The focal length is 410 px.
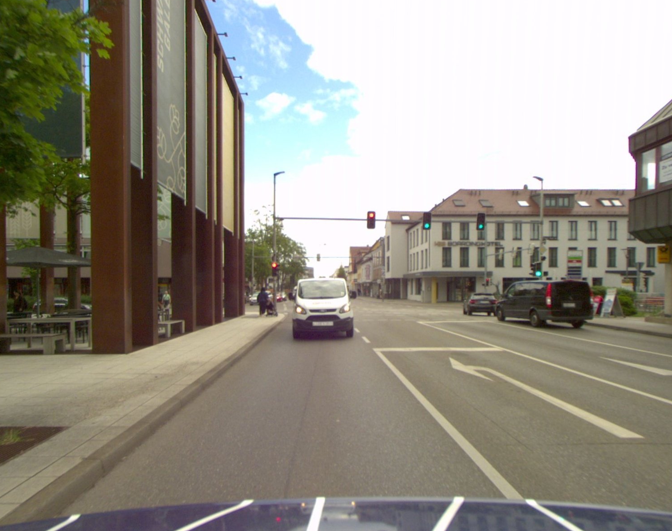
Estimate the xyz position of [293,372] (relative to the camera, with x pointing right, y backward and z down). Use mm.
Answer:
(-899, -8238, 2210)

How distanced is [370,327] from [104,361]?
11146 millimetres

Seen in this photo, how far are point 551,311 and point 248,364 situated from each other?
11704mm

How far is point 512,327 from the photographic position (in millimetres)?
17807

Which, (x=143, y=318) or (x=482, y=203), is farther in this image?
(x=482, y=203)

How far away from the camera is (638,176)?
1712 centimetres

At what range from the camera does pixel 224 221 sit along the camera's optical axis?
787 inches

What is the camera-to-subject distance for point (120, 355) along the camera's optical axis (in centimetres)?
880

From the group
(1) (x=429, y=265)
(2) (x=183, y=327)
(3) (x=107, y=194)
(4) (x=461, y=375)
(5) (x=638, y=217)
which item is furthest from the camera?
(1) (x=429, y=265)

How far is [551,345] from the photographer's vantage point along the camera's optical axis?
12268 mm

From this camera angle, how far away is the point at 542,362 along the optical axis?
953 cm

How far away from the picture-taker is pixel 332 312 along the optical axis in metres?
13.3

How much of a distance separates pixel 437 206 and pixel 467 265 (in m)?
14.8

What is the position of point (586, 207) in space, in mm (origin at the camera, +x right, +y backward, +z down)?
(30412, -51754, -6897)

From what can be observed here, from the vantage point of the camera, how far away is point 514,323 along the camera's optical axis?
19648 millimetres

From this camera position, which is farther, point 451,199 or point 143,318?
point 451,199

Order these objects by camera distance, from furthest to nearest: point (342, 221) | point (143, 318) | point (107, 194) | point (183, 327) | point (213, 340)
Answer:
point (342, 221) → point (183, 327) → point (213, 340) → point (143, 318) → point (107, 194)

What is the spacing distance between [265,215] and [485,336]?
2332 inches

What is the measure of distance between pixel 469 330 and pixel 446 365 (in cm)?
825

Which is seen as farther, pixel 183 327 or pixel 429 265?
pixel 429 265

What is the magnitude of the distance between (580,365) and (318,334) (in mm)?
7366

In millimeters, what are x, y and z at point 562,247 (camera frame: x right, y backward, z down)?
(26731, -49896, -1938)

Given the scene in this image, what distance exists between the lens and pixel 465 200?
52463 mm
